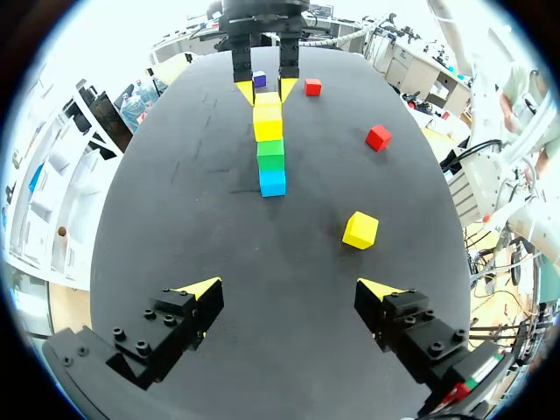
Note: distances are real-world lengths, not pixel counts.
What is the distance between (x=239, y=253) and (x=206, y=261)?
0.140 feet

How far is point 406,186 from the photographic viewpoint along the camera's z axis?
0.252 metres

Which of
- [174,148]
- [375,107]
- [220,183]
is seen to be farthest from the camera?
[375,107]

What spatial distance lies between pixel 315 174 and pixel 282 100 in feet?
0.367

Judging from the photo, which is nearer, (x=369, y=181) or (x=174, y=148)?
(x=369, y=181)

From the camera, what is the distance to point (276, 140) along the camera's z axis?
7.73 inches

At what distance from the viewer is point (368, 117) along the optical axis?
0.315 m

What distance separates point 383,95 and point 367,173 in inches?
11.85

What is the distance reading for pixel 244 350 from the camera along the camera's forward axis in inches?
6.46

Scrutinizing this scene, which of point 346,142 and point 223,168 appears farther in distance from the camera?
point 346,142

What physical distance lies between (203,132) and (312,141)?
0.197m

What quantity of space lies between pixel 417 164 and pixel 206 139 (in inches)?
15.15

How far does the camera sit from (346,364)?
157mm

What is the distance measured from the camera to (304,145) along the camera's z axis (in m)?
0.274

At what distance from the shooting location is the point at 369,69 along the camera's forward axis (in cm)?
43.7

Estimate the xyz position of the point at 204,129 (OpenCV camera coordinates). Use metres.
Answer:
(-0.156, -0.158, 0.291)

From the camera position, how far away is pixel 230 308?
7.24 inches

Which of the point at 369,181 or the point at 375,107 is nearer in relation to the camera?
the point at 369,181

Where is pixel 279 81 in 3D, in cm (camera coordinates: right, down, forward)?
(-1.0, -15.6, 17.7)

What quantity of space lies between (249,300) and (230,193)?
0.139 metres

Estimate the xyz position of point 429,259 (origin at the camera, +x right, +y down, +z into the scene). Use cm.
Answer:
(20.6, 6.7, 20.6)

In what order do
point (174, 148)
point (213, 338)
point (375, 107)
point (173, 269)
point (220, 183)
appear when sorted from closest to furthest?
point (213, 338) → point (173, 269) → point (220, 183) → point (174, 148) → point (375, 107)

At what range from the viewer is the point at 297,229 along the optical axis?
223 millimetres
